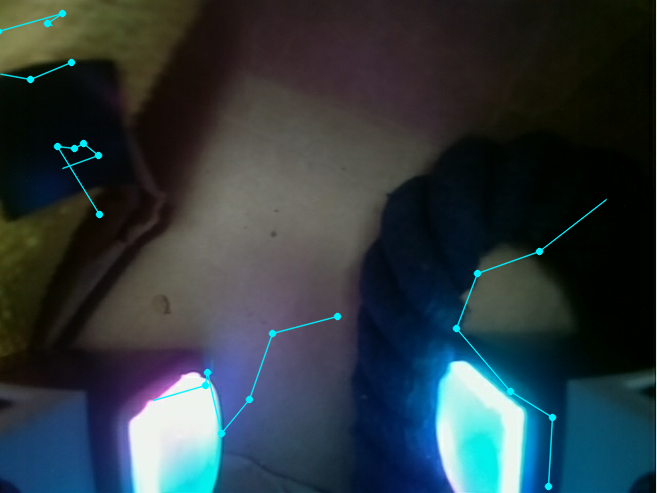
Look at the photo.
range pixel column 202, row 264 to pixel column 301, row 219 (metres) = 0.033
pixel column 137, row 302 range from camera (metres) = 0.104
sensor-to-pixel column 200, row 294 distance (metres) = 0.104
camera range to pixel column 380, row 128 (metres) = 0.102
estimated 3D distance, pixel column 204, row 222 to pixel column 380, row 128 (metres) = 0.061
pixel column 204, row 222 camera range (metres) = 0.104
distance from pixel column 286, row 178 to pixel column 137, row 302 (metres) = 0.060
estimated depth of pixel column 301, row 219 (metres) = 0.104
